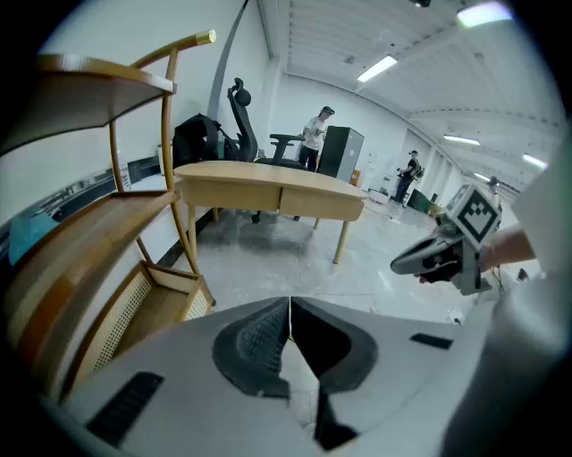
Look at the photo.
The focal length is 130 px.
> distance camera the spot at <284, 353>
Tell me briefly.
Approximately 15.0 inches.
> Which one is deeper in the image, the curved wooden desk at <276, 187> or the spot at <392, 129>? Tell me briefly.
The spot at <392, 129> is more distant.
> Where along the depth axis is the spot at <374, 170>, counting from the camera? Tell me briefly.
Estimated at 142.7 inches.
